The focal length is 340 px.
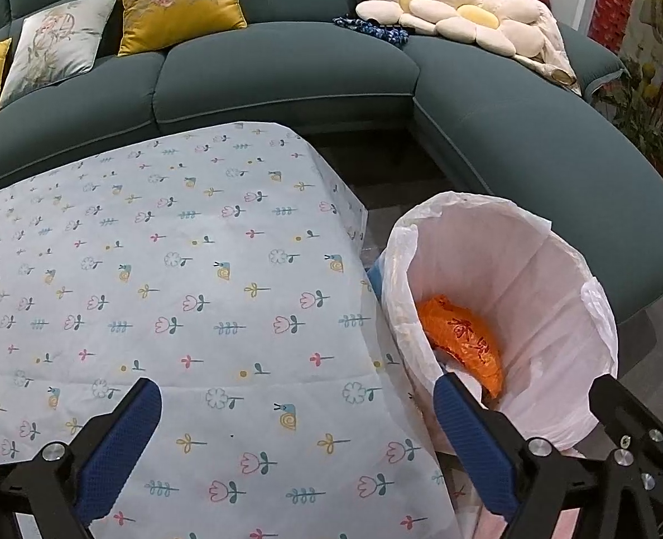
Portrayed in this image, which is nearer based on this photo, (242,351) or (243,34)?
(242,351)

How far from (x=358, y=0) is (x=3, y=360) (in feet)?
4.818

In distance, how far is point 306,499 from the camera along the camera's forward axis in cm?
18.6

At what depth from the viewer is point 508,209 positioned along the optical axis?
13.28 inches

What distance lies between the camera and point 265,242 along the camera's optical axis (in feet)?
1.023

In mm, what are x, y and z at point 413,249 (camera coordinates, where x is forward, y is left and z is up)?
(271, -66, 16)

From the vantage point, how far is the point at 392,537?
0.172m

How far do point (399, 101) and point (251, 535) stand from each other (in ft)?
3.144

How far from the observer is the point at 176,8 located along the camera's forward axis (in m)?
0.770

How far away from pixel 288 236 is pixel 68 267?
23.3 cm

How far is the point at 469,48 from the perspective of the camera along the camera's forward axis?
35.63 inches

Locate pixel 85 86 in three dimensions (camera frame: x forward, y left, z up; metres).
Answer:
(0.668, 0.663, 0.522)

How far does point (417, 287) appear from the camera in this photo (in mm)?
403

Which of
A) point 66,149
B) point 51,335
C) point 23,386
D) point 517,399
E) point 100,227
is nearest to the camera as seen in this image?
point 23,386

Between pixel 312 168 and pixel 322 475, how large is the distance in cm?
31.4

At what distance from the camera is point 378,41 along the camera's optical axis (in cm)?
85.7

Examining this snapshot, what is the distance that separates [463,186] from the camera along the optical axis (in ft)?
2.562

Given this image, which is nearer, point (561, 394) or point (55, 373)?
point (55, 373)

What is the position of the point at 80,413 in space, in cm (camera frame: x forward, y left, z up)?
(19.6, 19.1, -11.2)

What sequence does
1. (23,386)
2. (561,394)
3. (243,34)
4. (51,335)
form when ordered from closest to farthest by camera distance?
(23,386), (51,335), (561,394), (243,34)

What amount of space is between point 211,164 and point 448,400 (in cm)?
37.4

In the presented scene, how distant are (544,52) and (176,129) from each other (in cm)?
125.7

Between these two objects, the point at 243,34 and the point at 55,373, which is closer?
the point at 55,373
